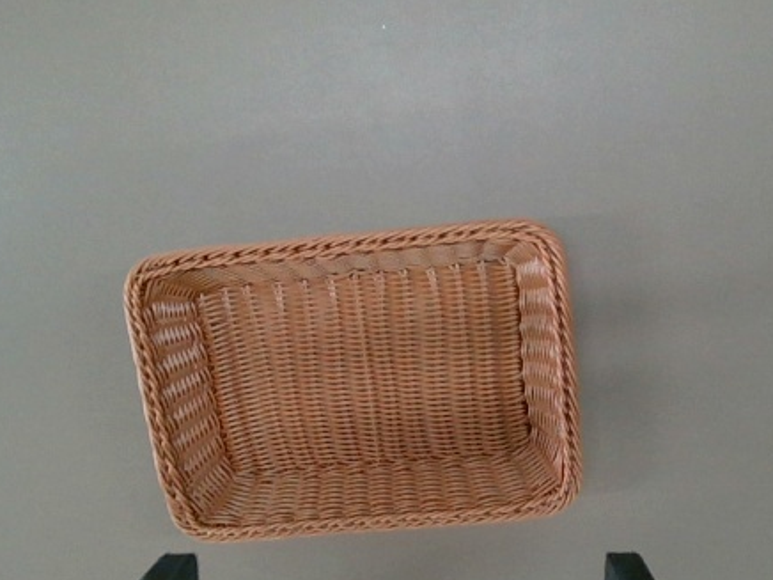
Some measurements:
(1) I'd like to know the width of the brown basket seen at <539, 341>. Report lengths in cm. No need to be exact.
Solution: I'd estimate 24 cm.
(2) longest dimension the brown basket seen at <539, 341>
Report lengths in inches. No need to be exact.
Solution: Around 13 in, longest side.
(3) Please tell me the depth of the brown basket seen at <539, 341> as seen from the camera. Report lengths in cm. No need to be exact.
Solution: Estimated at 56 cm.
